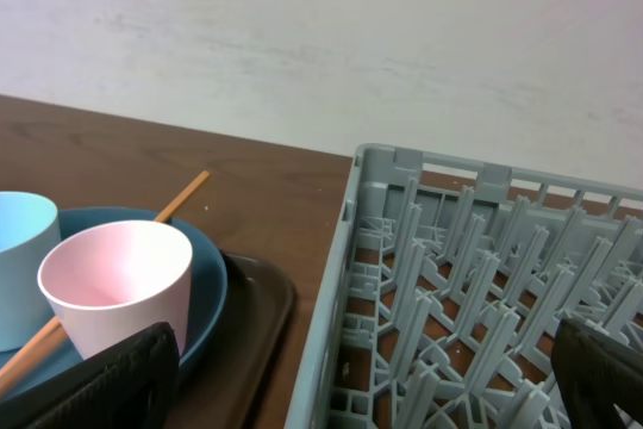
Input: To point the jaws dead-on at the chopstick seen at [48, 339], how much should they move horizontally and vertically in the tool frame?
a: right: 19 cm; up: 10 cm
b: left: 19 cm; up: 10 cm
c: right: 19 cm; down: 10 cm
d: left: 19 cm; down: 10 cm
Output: d
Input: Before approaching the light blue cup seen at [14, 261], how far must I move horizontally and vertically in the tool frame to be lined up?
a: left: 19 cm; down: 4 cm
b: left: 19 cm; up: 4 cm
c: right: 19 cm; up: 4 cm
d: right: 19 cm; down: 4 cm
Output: a
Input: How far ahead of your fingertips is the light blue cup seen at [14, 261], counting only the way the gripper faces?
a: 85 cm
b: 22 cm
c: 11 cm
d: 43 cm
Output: c
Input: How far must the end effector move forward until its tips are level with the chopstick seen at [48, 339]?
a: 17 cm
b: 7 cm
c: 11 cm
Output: c
